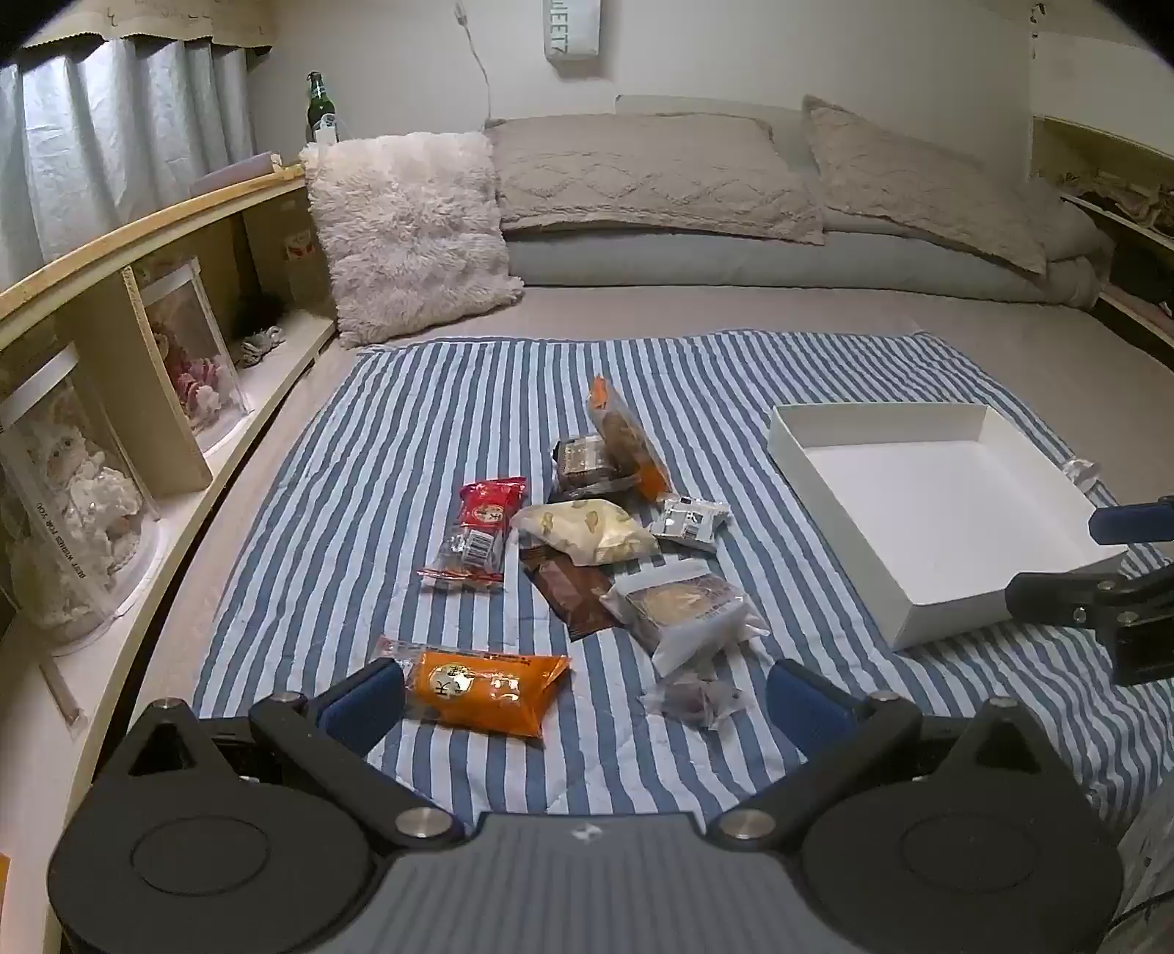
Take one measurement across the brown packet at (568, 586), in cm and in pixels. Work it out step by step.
Real size ≈ 4.5 cm
Opposite edges: (547, 601), (596, 567)
Apparent size = sqrt((596 - 547)^2 + (601 - 567)^2) = 60 px
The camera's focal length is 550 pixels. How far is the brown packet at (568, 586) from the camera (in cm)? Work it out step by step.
Distance from the camera = focal length * real size / apparent size = 550 * 4.5 / 60 = 41.2 cm
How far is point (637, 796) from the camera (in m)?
0.292
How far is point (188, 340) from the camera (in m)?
0.479
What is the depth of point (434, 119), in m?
1.013
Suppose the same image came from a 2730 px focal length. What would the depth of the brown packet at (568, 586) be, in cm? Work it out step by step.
Distance from the camera = focal length * real size / apparent size = 2730 * 4.5 / 60 = 204.8 cm
